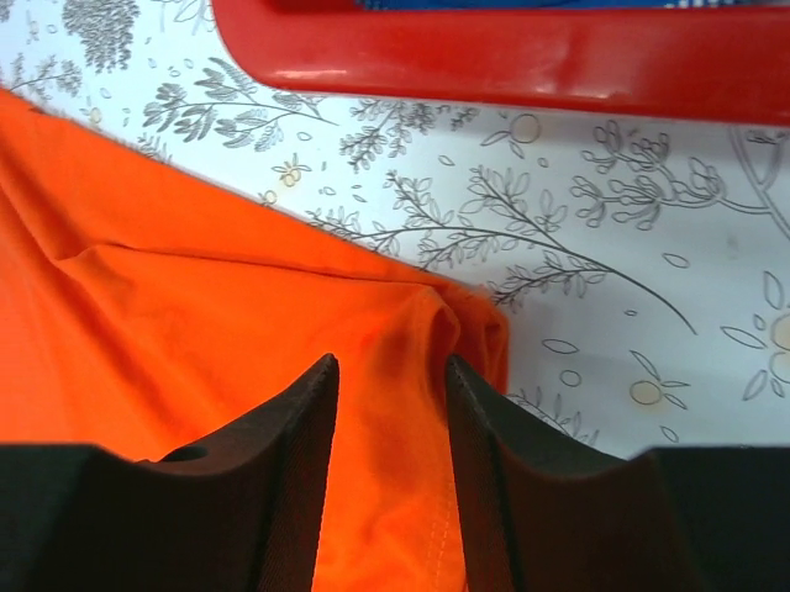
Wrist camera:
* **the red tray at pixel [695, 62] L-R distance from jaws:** 0.04 m right.
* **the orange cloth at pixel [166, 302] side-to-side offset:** 0.11 m left.
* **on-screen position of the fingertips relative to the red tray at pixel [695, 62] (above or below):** Below.
